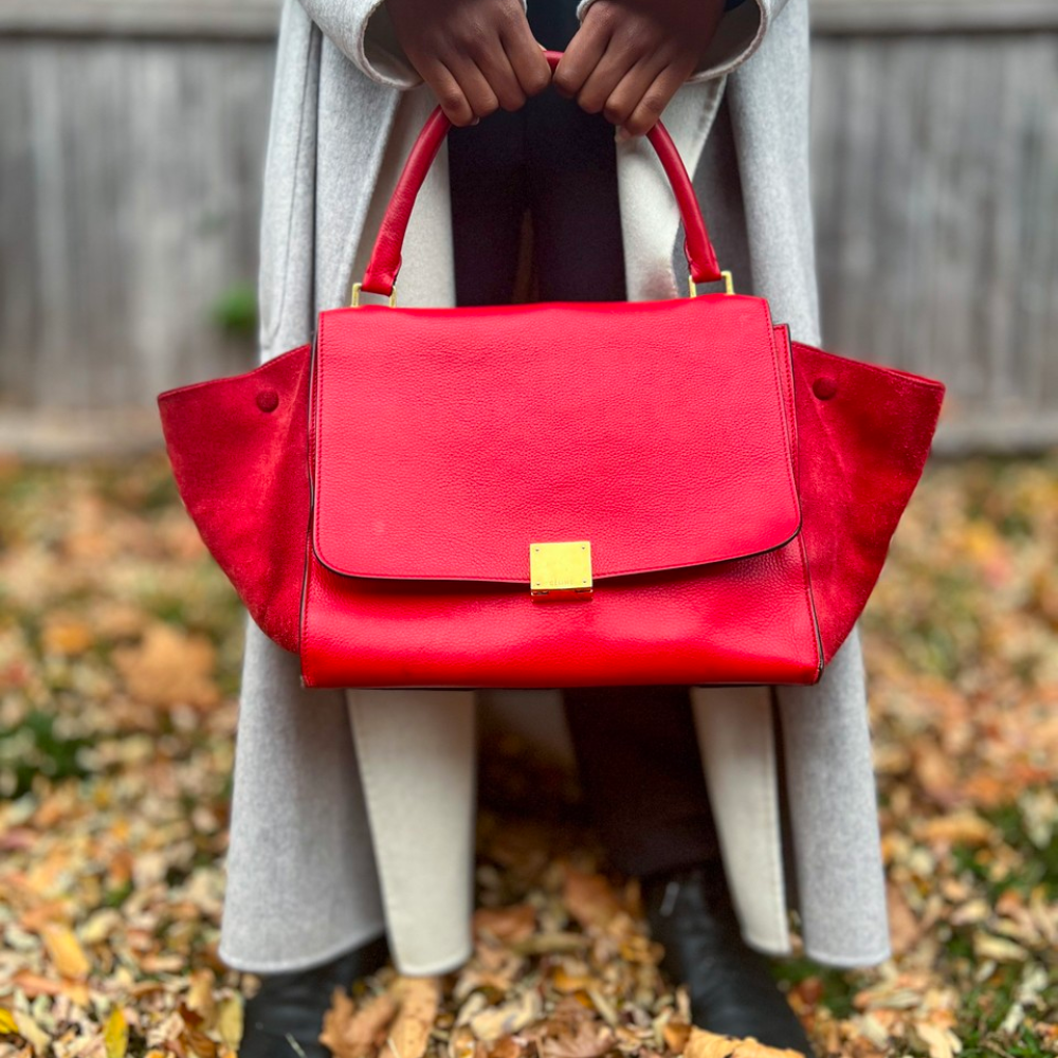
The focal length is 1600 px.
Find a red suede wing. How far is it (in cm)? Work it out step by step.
Position in the image: (854, 472)
Edge pixels: (828, 659), (867, 364)
Span in the image = sqrt((867 - 828)**2 + (659 - 364)**2) = 298 px
Actual span ~ 17.4 cm
Distance = focal length * actual span / span in the image = 1600 * 17.4 / 298 = 93.4 cm
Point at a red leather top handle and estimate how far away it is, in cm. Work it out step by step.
Position in the image: (427, 153)
Edge pixels: (389, 204), (697, 201)
Span in the image = sqrt((697 - 389)**2 + (204 - 201)**2) = 308 px
Actual span ~ 18.1 cm
Distance = focal length * actual span / span in the image = 1600 * 18.1 / 308 = 94.0 cm
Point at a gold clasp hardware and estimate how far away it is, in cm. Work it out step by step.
Position in the image: (561, 570)
Edge pixels: (529, 578), (590, 563)
Span in the image = sqrt((590 - 529)**2 + (578 - 563)**2) = 63 px
Actual span ~ 3.5 cm
Distance = focal length * actual span / span in the image = 1600 * 3.5 / 63 = 88.9 cm
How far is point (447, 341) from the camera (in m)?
0.908
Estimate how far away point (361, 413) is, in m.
0.904
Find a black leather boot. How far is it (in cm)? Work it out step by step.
Position in the image: (716, 960)
Edge pixels: (659, 875), (809, 1055)
Span in the image = sqrt((809 - 659)**2 + (1055 - 875)**2) = 234 px
Actual span ~ 16.0 cm
Distance = focal length * actual span / span in the image = 1600 * 16.0 / 234 = 109.4 cm
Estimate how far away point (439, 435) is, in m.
0.901
